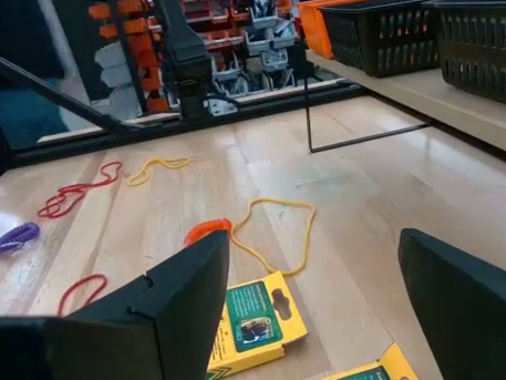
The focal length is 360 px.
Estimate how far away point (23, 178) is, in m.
0.61
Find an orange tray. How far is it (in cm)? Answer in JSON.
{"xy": [310, 13], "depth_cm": 38.8}
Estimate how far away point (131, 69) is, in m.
2.83
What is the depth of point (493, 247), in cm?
31.9
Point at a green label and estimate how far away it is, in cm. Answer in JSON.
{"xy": [250, 311], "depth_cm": 28.0}
